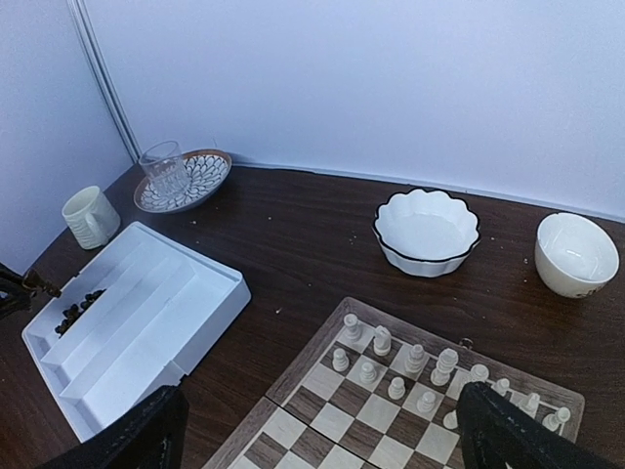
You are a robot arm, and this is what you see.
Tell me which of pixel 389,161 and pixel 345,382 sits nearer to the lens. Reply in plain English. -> That's pixel 345,382.
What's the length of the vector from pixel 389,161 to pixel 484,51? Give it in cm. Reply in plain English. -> Best guess: 25.1 cm.
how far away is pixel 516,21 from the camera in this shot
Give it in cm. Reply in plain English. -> It's about 33.0 cm away.
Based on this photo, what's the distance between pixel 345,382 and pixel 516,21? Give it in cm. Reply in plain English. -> Best guess: 49.2 cm.
